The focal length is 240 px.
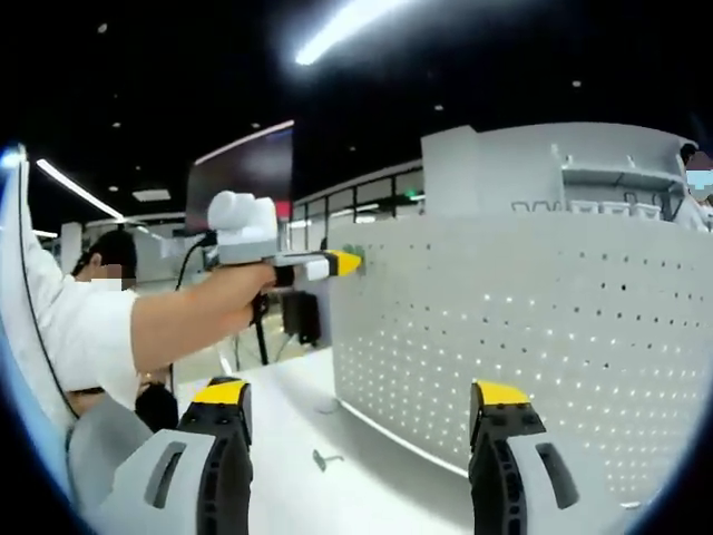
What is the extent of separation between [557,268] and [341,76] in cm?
234.9

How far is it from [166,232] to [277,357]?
15.108 ft

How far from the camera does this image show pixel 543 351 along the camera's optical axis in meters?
0.177

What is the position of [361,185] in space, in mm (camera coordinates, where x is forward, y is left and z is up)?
(4635, -9, 1863)

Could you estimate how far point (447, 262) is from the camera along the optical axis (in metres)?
0.260

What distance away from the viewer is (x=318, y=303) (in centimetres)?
268.2

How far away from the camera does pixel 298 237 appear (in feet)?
17.736

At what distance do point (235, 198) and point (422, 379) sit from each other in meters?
0.318

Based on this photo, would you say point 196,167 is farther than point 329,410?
Yes

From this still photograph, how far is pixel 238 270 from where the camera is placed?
21.5 cm

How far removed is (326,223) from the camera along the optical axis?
525.7 cm

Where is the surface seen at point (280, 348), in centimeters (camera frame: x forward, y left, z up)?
(257.2, 95.0, -85.3)

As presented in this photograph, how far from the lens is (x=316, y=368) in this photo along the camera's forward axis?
2.037 ft

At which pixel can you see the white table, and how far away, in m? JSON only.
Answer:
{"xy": [301, 435], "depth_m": 0.354}

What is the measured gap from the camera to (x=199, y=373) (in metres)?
1.849

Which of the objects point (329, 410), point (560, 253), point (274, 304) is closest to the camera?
point (560, 253)

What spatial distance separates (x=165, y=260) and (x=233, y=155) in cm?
517.9

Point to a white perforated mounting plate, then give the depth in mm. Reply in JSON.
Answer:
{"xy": [535, 323], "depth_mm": 185}

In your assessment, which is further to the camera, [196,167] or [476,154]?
[476,154]
